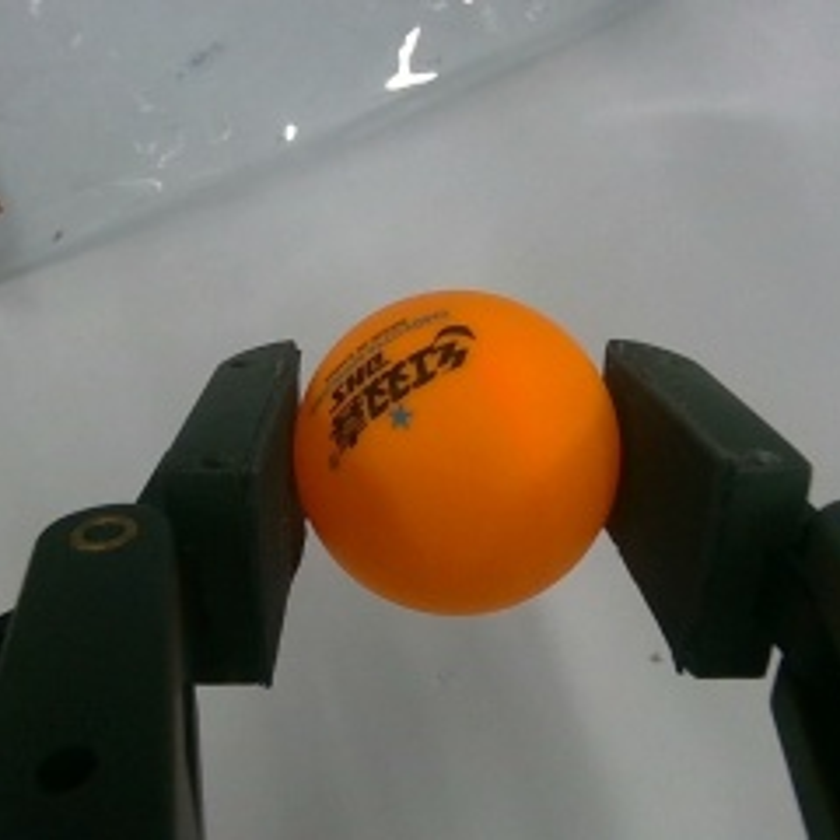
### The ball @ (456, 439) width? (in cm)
Somewhere near 3.9 cm.

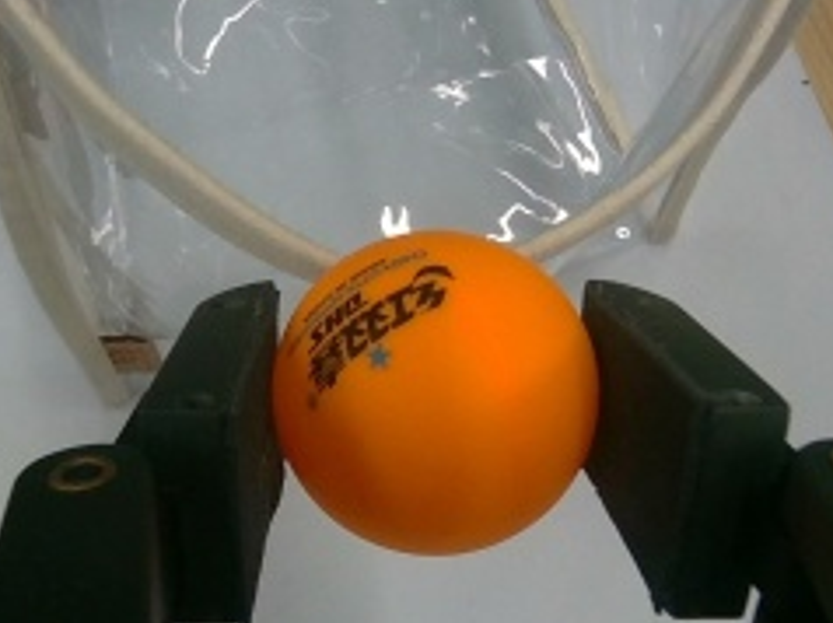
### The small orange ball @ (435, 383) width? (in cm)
Somewhere near 4.0 cm.

